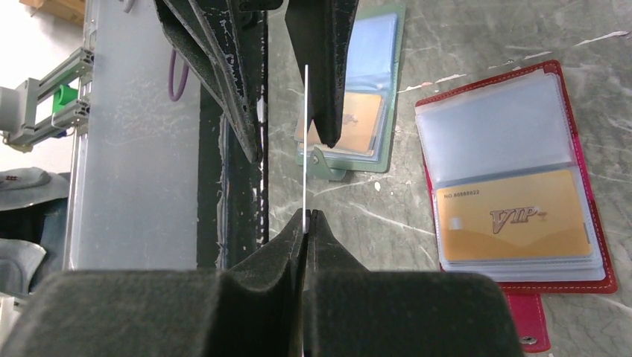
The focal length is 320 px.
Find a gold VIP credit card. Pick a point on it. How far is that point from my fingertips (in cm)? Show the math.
Where the fingertips would meet: pixel (309, 217), depth ≈ 14.9 cm
Gold VIP credit card: pixel (510, 219), depth ≈ 21.9 cm
Ahead = object depth - fingertip depth = 21.9 - 14.9 = 7.0 cm
Right of the fingertips ≈ 13.4 cm
Down from the fingertips ≈ 1.0 cm
Straight-line distance = sqrt(ahead^2 + right^2 + down^2) = sqrt(7.0^2 + 13.4^2 + 1.0^2) = 15.2 cm
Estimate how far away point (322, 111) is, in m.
0.14
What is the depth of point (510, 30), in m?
0.25
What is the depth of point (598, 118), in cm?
21.3
